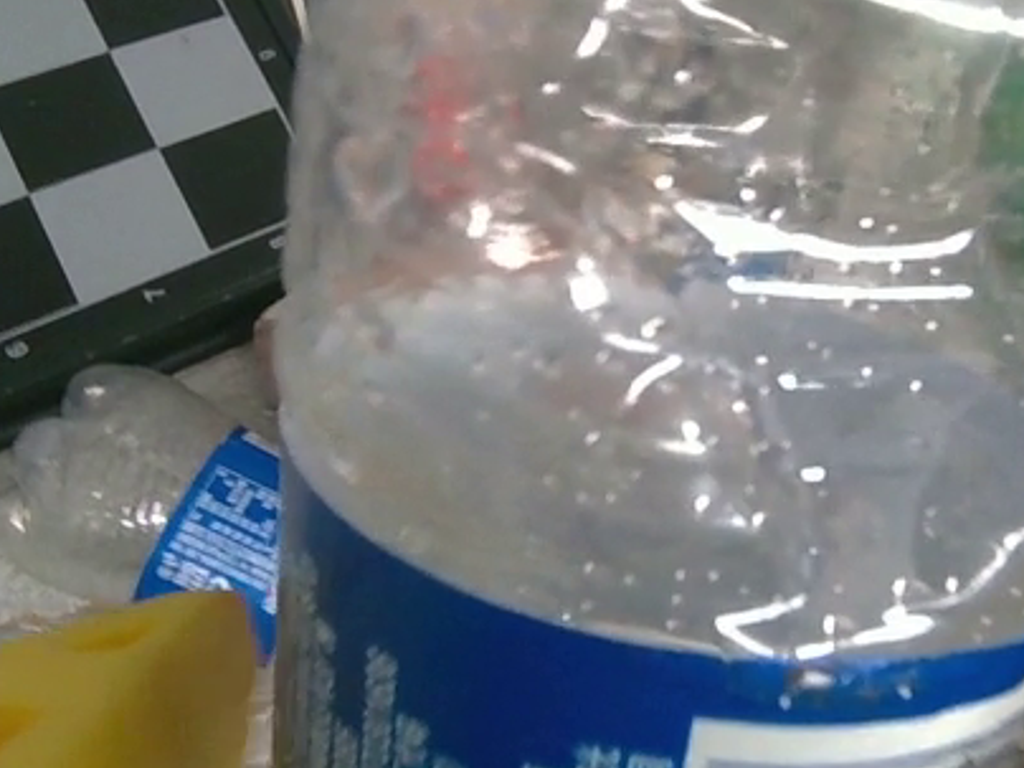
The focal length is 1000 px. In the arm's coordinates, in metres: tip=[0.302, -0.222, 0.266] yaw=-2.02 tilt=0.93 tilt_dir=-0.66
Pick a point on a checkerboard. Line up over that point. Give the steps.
Checkerboard: pixel (36, 39)
Spot straight below the gripper: (616, 644)
Gap right in the picture ≈ -0.138 m
Gap up in the picture ≈ 0.199 m
Picture right, in the arm's axes = (cos(yaw), sin(yaw)) = (cos(-2.02), sin(-2.02)) = (-0.434, -0.901)
Picture up, in the arm's axes = (-sin(yaw), cos(yaw)) = (0.901, -0.434)
Move = gap right × picture right + gap up × picture up = -0.138 × (-0.434, -0.901) + 0.199 × (0.901, -0.434) = (0.239, 0.038) m
New position = tip + move = (0.302, -0.222) + (0.239, 0.038) = (0.541, -0.184) m
Distance to move = √(0.239² + 0.038²) = 0.242 m
Lined up already (within 0.02 m)? 0.242 ≥ 0.02, so no
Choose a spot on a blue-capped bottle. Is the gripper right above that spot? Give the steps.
Blue-capped bottle: pixel (738, 485)
Spot straight below the gripper: (616, 644)
Gap right in the picture ≈ -0.001 m
Gap up in the picture ≈ 0.007 m
Picture right, in the arm's axes = (cos(yaw), sin(yaw)) = (cos(-2.02), sin(-2.02)) = (-0.434, -0.901)
Picture up, in the arm's axes = (-sin(yaw), cos(yaw)) = (0.901, -0.434)
Move = gap right × picture right + gap up × picture up = -0.001 × (-0.434, -0.901) + 0.007 × (0.901, -0.434) = (0.007, -0.002) m
New position = tip + move = (0.302, -0.222) + (0.007, -0.002) = (0.309, -0.224) m
Distance to move = √(0.007² + (-0.002)²) = 0.007 m
Lined up (within 0.02 m)? 0.007 < 0.02, so yes
